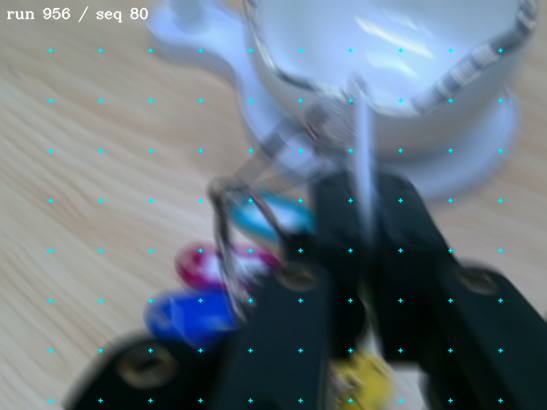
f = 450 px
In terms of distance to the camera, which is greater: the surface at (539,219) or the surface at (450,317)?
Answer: the surface at (539,219)
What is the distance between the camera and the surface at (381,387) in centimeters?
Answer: approximately 17.9 centimetres
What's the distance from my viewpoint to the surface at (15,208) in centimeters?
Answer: approximately 25.0 centimetres
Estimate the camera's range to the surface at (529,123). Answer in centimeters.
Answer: approximately 26.9 centimetres
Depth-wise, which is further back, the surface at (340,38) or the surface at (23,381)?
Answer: the surface at (340,38)
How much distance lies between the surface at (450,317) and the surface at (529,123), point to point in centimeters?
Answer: approximately 25.4 centimetres
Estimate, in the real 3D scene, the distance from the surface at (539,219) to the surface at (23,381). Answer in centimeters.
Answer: approximately 25.3 centimetres
